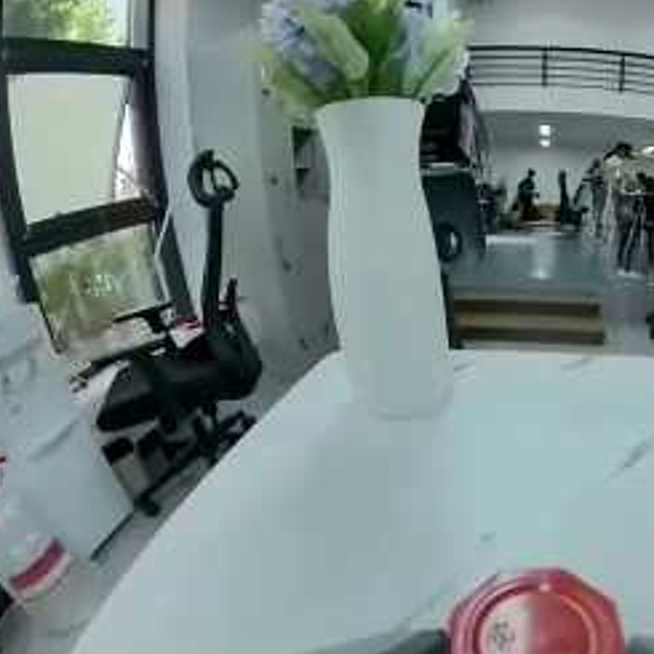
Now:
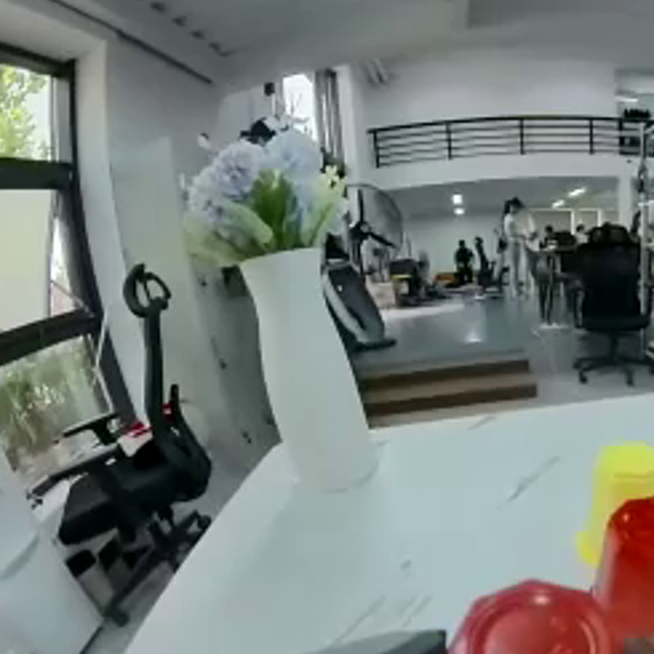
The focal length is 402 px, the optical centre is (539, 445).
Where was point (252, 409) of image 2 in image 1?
[312, 315]
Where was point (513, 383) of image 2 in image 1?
[582, 327]
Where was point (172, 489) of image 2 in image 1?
[218, 386]
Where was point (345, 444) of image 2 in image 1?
[418, 364]
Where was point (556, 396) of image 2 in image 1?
[629, 347]
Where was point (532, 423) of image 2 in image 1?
[630, 373]
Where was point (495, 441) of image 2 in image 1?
[596, 387]
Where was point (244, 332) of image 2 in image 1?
[312, 234]
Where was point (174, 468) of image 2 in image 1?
[223, 365]
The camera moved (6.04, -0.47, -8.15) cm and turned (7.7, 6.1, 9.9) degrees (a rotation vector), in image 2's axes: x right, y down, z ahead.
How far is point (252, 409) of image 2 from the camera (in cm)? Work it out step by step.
Same point in image 1: (312, 315)
Lens distortion: too large to triangulate
Estimated depth ~ 214.8 cm
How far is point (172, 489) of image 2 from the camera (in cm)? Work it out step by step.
Same point in image 1: (218, 386)
Lens distortion: too large to triangulate
Estimated depth ~ 111.0 cm
